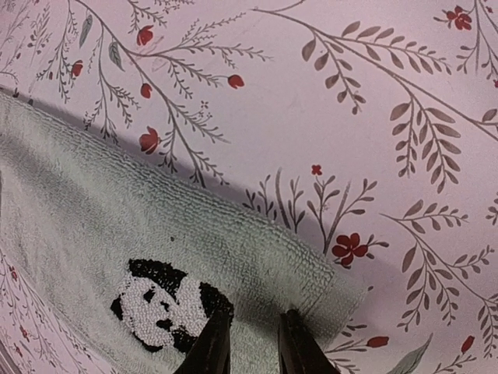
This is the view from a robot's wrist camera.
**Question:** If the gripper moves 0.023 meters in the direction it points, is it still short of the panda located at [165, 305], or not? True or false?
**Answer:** false

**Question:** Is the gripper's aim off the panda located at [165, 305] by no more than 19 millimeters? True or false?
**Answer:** false

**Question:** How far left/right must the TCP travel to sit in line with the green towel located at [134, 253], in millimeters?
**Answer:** left by 54 millimeters

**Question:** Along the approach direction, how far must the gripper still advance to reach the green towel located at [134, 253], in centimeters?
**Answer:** around 2.5 centimeters

